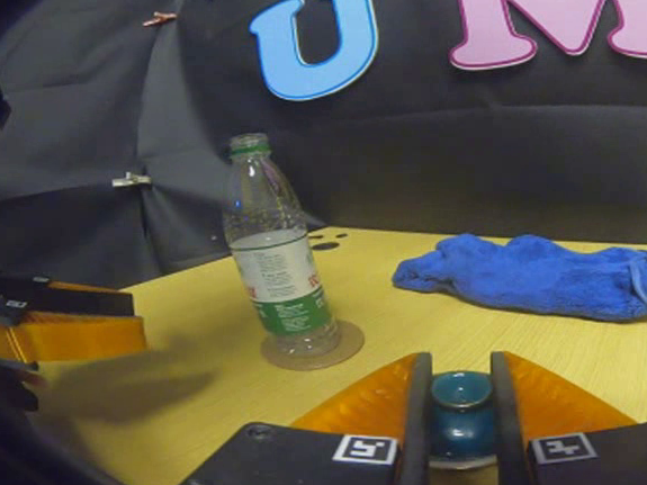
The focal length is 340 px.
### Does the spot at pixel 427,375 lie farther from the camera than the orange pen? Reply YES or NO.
No orange pen visible

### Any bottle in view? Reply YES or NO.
YES

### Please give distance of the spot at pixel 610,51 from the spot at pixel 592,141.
151 mm

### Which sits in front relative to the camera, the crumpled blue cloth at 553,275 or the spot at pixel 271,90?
The crumpled blue cloth at 553,275

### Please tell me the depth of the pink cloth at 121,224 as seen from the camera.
Not in view

